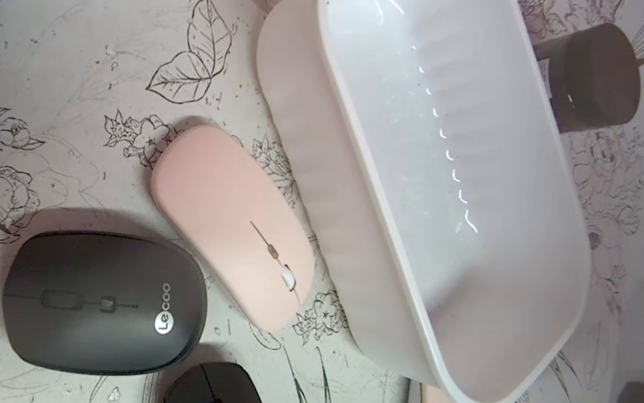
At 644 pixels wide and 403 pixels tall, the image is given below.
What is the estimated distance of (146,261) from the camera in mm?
207

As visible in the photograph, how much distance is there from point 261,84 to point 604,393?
16.36 inches

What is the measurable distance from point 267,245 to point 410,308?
77 millimetres

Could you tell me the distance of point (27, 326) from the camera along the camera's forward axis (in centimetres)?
17.6

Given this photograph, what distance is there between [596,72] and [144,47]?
326 mm

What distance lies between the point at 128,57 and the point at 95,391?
15.6cm

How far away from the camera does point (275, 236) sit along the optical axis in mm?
264

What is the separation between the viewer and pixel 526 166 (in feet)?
1.26

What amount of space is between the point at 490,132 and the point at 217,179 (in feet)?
0.69

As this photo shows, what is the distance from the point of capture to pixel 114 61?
0.761 ft

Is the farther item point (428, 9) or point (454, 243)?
point (454, 243)

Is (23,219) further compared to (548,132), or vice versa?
(548,132)

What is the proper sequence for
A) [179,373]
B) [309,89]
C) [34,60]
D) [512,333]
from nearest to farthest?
1. [34,60]
2. [179,373]
3. [309,89]
4. [512,333]

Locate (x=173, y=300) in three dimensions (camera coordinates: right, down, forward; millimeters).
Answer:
(-65, 41, 211)

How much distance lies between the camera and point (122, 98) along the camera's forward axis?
233mm

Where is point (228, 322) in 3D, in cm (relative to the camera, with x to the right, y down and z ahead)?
(-5.1, 6.2, 26.8)

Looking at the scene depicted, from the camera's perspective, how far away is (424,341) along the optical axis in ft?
0.91

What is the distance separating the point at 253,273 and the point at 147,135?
0.282 ft

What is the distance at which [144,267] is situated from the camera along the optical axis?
8.08 inches

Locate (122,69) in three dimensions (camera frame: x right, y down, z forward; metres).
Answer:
(-0.100, -0.064, 0.234)

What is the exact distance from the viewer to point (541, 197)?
0.39 metres

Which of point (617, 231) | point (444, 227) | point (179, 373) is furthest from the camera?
point (617, 231)

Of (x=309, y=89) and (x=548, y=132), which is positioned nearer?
(x=309, y=89)
